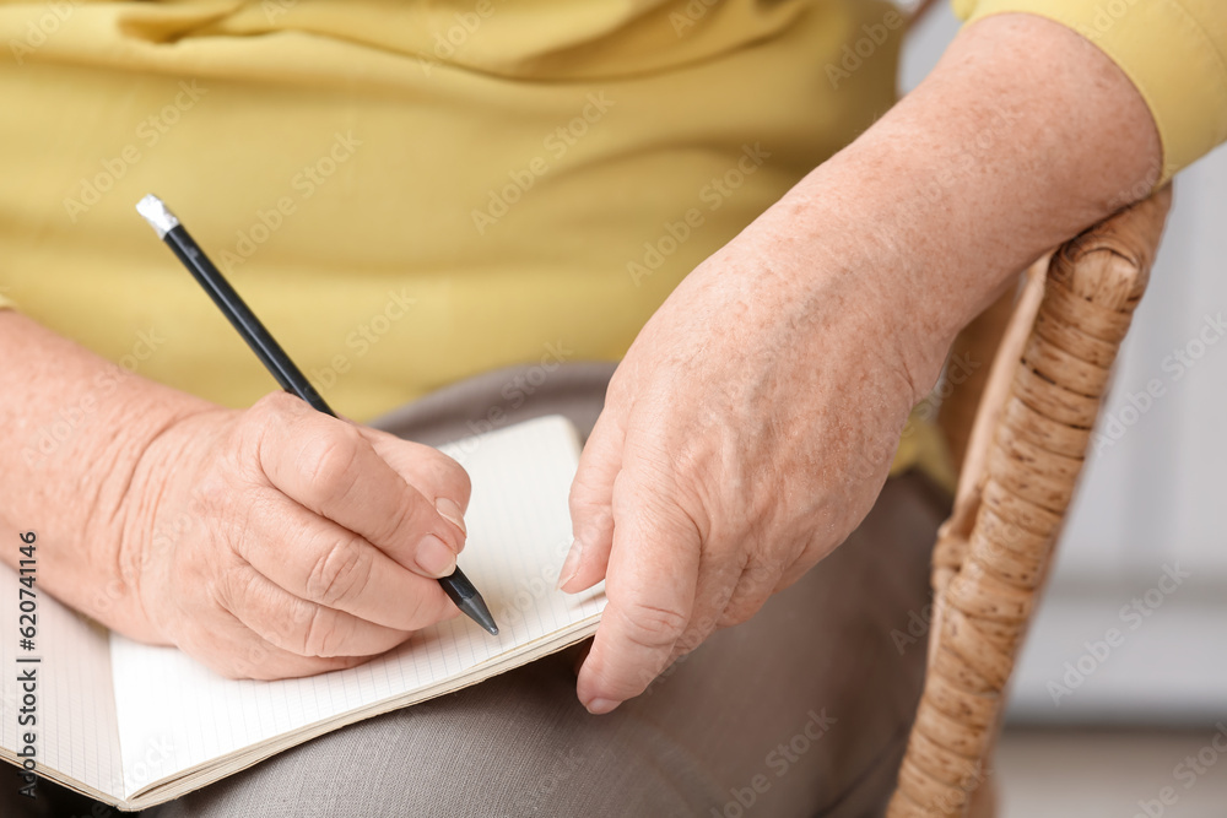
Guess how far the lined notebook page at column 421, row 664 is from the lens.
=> approx. 16.9 in
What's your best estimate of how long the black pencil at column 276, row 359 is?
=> approx. 6.7 in
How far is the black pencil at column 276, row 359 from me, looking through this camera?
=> approx. 17.9 in
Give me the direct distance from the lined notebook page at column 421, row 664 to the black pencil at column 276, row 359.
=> approx. 4.1 in
